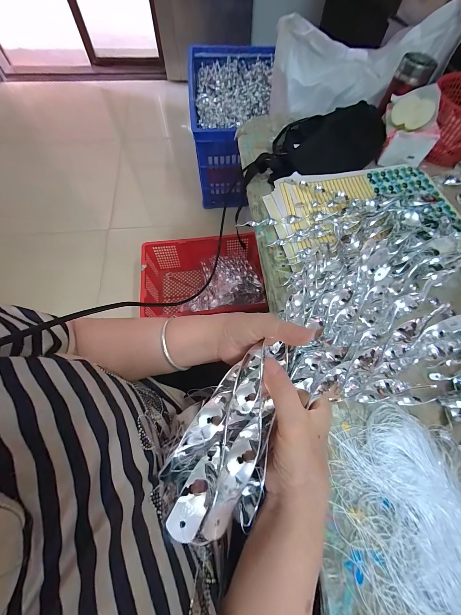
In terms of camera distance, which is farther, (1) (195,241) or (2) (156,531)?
(1) (195,241)

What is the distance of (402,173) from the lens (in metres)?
0.537

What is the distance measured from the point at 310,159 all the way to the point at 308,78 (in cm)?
31.8

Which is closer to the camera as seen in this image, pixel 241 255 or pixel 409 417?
pixel 409 417

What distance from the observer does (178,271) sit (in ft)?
3.891

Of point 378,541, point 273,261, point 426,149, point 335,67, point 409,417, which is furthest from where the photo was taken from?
point 335,67

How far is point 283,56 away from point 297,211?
0.468m

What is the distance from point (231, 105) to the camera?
1163 mm

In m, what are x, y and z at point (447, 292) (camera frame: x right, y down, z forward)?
(0.388, -0.029, 0.423)

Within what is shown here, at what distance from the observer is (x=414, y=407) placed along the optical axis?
0.345 m

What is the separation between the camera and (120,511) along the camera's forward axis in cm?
16.3

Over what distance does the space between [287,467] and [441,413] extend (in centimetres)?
29.3

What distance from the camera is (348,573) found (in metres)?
0.273

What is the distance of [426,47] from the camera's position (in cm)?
60.2

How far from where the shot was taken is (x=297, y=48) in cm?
59.5

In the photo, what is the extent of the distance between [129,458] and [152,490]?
0.031 metres

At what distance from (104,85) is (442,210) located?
275.5 cm

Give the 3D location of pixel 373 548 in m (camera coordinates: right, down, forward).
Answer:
(0.165, 0.275, 0.280)

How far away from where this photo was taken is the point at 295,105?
685mm

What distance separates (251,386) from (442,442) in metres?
0.300

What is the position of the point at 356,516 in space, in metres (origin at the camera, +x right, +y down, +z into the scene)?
(0.152, 0.249, 0.293)

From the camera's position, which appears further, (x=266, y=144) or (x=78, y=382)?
(x=266, y=144)

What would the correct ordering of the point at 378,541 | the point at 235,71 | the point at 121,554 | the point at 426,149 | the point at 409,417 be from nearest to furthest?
the point at 121,554
the point at 378,541
the point at 409,417
the point at 426,149
the point at 235,71
